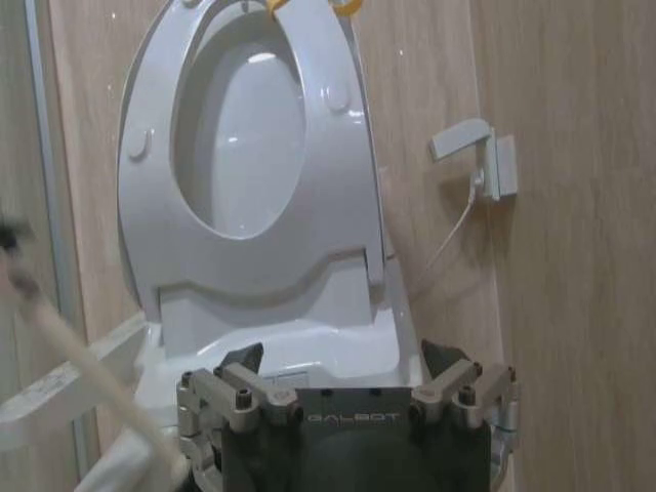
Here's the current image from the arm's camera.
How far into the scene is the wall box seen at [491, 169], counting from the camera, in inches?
26.0 in
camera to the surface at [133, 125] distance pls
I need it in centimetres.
49.1 cm
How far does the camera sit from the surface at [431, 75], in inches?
31.1 in
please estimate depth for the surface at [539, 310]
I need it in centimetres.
60.6 cm
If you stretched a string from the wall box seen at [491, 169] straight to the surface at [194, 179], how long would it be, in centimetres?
55.6 cm
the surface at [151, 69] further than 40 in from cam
no
